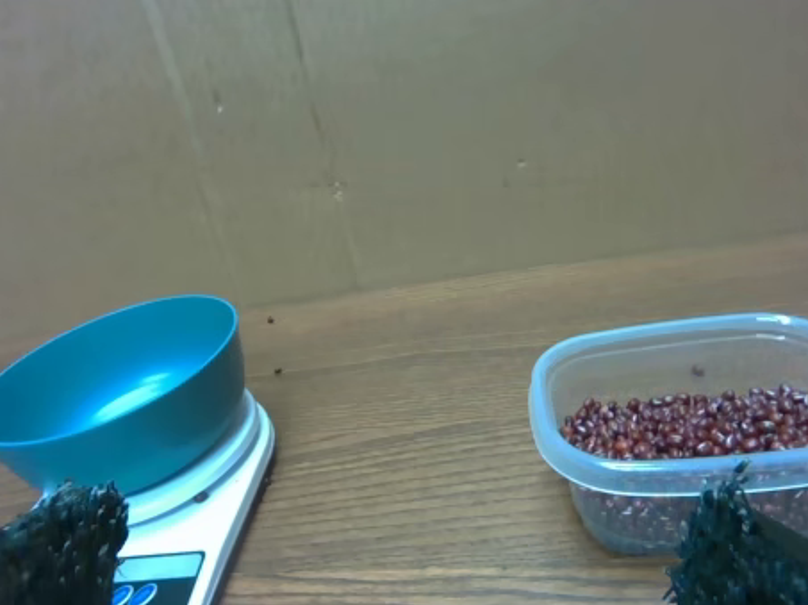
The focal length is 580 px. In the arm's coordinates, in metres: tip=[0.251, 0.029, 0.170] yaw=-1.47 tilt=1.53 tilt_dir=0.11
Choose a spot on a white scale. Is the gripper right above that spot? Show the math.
White scale: at (216, 488)
Where the gripper would land: below the image
Offset right in the image ≈ -0.156 m
Offset up in the image ≈ 0.199 m
Image right, in the arm's axes = (cos(yaw), sin(yaw)) = (cos(-1.47), sin(-1.47)) = (0.101, -0.995)
Image up, in the arm's axes = (-sin(yaw), cos(yaw)) = (0.995, 0.101)
Move = offset right * image right + offset up * image up = -0.156 * (0.101, -0.995) + 0.199 * (0.995, 0.101) = (0.182, 0.175) m
Goal = tip + move = (0.251, 0.029) + (0.182, 0.175) = (0.433, 0.204) m
Length of the move = sqrt(0.182^2 + 0.175^2) = 0.252 m
Lined up (within 0.02 m)? 0.252 >= 0.02, so no
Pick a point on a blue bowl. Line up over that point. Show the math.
Blue bowl: at (111, 397)
Where the gripper would land: below the image
Offset right in the image ≈ -0.259 m
Offset up in the image ≈ 0.285 m
Image right, in the arm's axes = (cos(yaw), sin(yaw)) = (cos(-1.47), sin(-1.47)) = (0.101, -0.995)
Image up, in the arm's axes = (-sin(yaw), cos(yaw)) = (0.995, 0.101)
Move = offset right * image right + offset up * image up = -0.259 * (0.101, -0.995) + 0.285 * (0.995, 0.101) = (0.257, 0.286) m
Goal = tip + move = (0.251, 0.029) + (0.257, 0.286) = (0.508, 0.315) m
Length of the move = sqrt(0.257^2 + 0.286^2) = 0.385 m
Lined up to begin with (within 0.02 m)? 0.385 >= 0.02, so no
